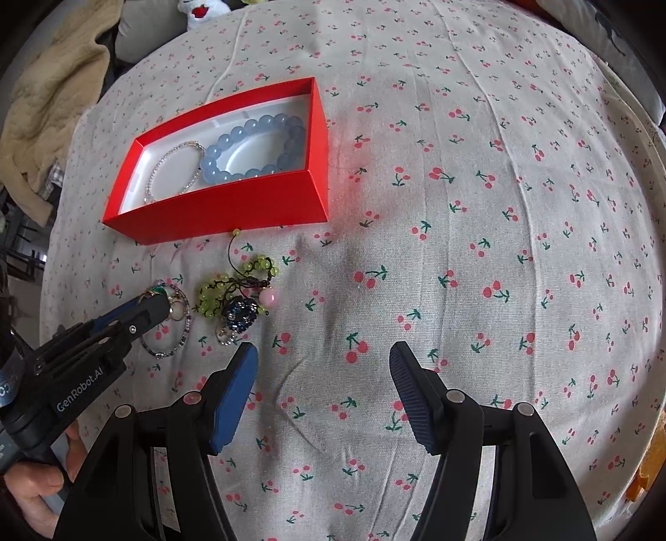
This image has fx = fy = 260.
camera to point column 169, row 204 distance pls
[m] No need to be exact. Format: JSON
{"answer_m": 0.15}
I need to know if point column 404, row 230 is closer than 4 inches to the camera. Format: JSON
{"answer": false}
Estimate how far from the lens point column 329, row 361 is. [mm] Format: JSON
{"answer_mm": 160}
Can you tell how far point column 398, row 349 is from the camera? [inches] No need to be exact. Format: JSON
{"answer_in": 4}
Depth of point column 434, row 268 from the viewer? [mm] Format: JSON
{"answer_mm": 159}
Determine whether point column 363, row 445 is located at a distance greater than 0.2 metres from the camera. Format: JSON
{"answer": false}
